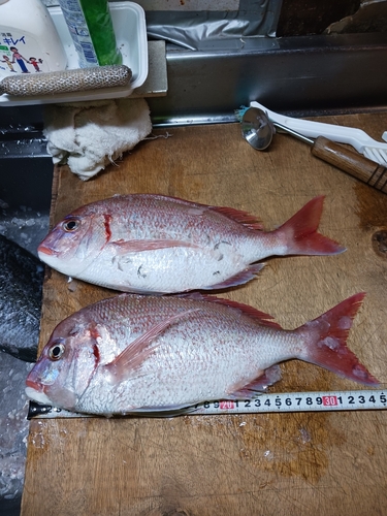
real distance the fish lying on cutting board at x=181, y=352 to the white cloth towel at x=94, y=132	10.9 inches
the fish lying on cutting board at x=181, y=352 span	12.5 inches
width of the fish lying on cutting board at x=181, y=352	4.4 inches
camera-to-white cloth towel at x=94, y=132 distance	26.7 inches
